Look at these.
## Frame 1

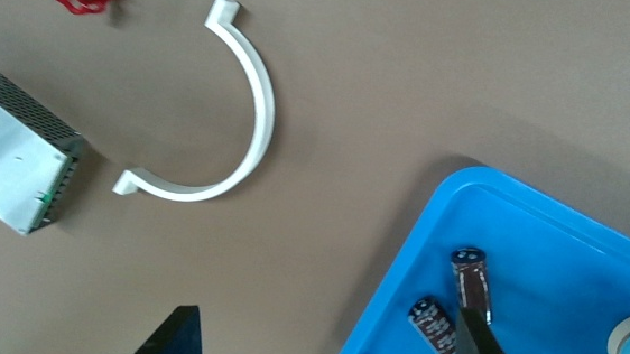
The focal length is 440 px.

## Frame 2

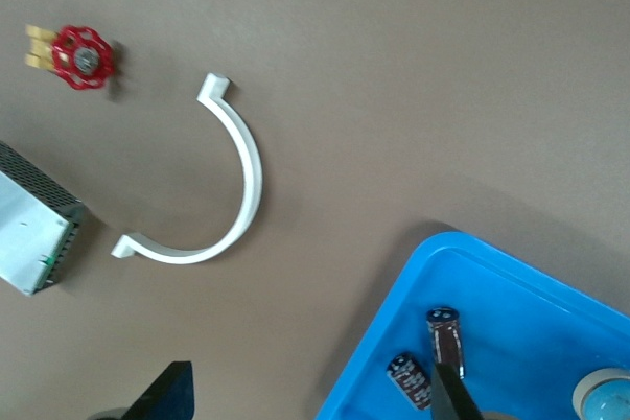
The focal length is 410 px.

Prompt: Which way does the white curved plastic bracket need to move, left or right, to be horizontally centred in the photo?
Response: Right.

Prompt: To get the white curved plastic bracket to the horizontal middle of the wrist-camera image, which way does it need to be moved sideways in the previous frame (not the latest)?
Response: Right.

